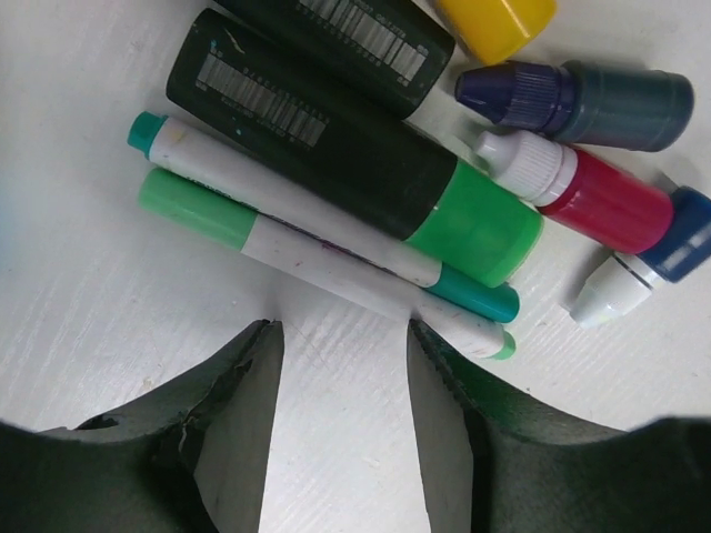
Along the camera's viewing axis, the surface at <372, 76> is 11.8 centimetres out.
The distance of the surface at <287, 178> from the surface at <451, 493> is about 8.4 centimetres.
The distance separating the surface at <606, 341> and the surface at <328, 469> is roughly 11.1 centimetres.
The surface at <248, 510> is at a depth of 10.2 centimetres.
